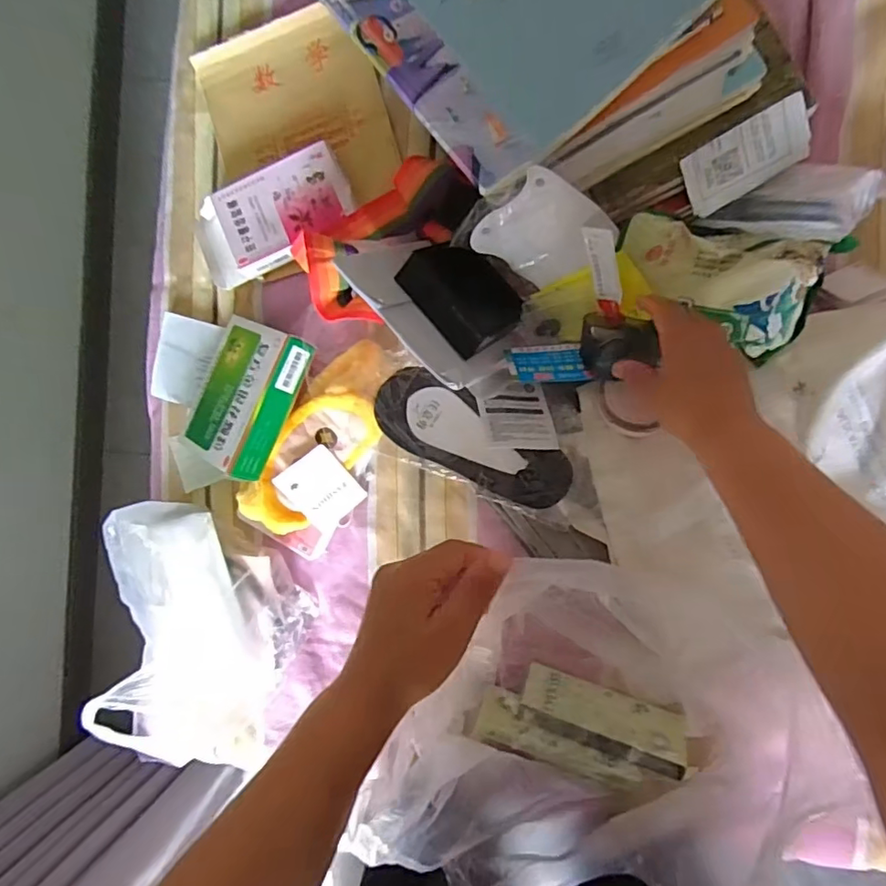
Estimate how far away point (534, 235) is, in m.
0.456
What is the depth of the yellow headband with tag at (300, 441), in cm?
60.3
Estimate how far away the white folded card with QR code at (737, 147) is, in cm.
46.4
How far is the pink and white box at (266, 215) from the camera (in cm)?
60.9
